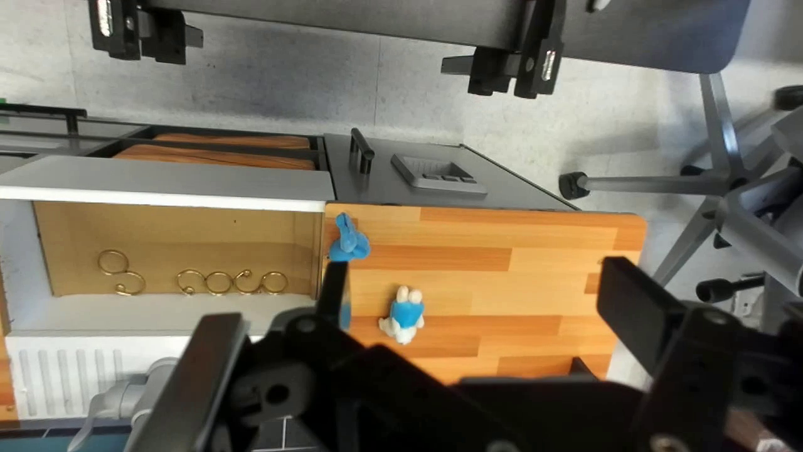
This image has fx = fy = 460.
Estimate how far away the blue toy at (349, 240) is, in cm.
51.2
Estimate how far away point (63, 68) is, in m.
0.904
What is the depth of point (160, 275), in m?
0.601
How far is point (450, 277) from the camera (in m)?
0.563
